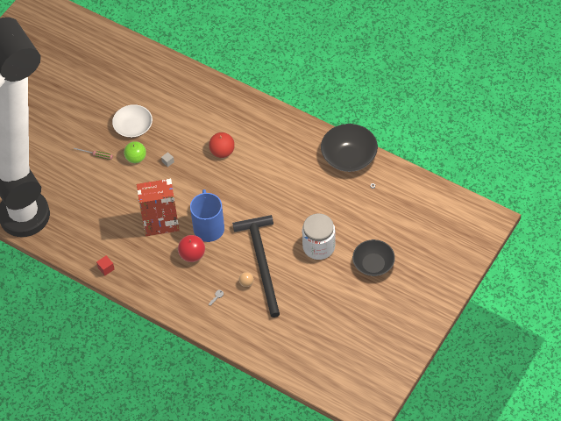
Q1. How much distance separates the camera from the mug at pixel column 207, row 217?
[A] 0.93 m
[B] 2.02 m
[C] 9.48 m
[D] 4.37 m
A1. [D]

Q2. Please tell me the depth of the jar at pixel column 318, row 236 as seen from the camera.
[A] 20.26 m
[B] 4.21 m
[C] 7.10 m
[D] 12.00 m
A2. [B]

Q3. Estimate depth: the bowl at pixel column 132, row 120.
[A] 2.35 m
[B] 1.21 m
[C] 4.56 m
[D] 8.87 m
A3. [C]

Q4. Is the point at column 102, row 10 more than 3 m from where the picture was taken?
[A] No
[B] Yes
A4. [B]

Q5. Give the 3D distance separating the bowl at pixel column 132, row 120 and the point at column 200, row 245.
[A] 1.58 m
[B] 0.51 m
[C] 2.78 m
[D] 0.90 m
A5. [B]

